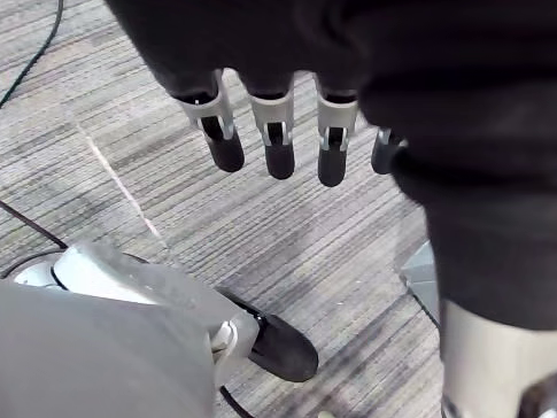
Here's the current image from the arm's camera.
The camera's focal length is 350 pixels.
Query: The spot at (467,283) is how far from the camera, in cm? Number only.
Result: 5.7
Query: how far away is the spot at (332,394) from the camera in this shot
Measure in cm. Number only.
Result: 49.5
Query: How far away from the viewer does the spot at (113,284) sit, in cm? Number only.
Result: 23.0
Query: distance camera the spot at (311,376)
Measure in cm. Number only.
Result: 48.4
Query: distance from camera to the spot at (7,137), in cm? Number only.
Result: 54.9
